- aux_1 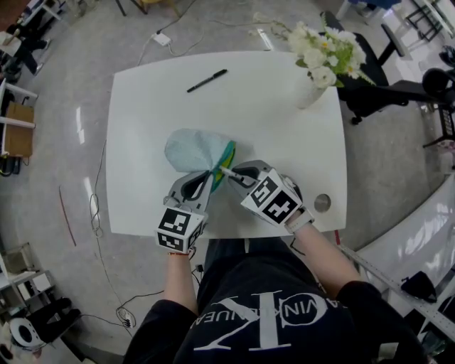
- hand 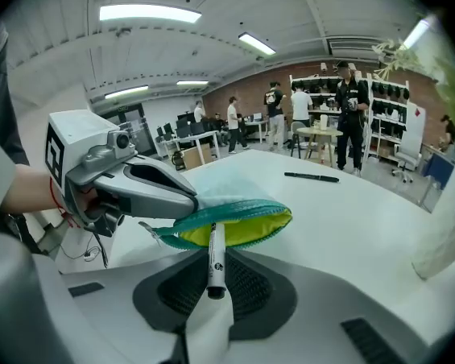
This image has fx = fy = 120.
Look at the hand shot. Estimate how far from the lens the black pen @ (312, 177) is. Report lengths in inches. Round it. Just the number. 11
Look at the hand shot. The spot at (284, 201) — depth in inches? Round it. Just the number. 9
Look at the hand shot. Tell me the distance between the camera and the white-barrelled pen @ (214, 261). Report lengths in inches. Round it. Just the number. 4
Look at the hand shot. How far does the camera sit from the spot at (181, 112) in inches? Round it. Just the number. 205
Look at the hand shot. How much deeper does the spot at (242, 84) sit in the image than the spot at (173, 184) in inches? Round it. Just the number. 155
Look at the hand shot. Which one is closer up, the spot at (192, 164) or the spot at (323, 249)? spot at (323, 249)
